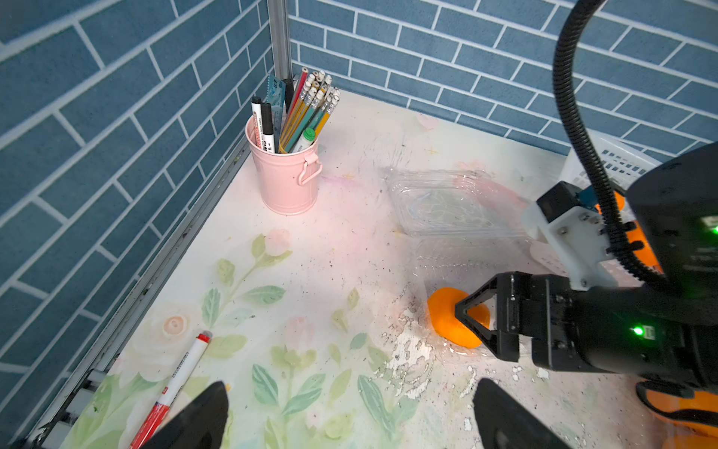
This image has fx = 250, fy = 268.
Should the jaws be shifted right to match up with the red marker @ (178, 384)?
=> no
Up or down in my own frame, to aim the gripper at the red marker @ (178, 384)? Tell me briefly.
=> It's down in the gripper's frame.
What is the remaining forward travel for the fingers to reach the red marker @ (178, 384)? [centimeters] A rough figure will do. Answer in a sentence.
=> For the fingertips to be even with the red marker @ (178, 384), the arm must advance 12 cm.
